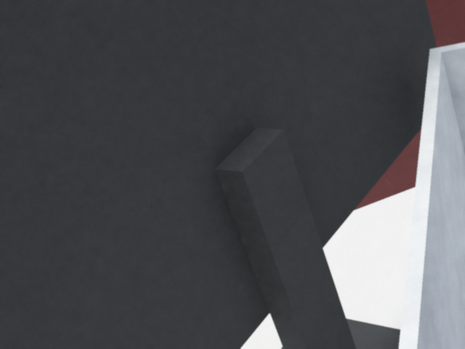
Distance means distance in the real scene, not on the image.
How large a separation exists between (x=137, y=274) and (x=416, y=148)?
2334 millimetres

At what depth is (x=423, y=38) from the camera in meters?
0.918

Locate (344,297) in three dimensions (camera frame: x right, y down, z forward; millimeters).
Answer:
(113, 124, 979)

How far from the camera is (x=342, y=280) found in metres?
1.004

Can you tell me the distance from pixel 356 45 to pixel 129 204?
29.0 cm

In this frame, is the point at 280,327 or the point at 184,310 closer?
the point at 184,310

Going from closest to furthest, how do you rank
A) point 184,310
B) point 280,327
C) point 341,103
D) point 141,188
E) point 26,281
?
point 26,281 < point 141,188 < point 184,310 < point 280,327 < point 341,103

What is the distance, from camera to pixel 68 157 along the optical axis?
59.0 centimetres

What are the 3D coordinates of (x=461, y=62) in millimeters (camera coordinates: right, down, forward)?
(206, -100, 875)

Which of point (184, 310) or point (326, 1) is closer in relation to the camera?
point (184, 310)

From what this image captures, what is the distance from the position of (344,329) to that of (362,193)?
12.6 centimetres

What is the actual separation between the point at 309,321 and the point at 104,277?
204mm

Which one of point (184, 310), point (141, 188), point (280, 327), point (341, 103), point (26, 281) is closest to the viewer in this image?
point (26, 281)

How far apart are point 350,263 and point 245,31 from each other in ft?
1.273

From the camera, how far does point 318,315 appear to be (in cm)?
76.8

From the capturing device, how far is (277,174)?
71.1 centimetres

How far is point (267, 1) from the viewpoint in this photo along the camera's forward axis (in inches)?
28.65

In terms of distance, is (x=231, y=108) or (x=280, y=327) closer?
(x=231, y=108)

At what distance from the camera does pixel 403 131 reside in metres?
0.902

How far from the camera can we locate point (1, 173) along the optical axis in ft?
1.810

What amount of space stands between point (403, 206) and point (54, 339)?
57.6cm

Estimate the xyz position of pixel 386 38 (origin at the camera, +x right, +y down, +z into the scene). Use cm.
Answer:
(13.6, -12.0, 86.5)

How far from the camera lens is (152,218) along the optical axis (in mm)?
651
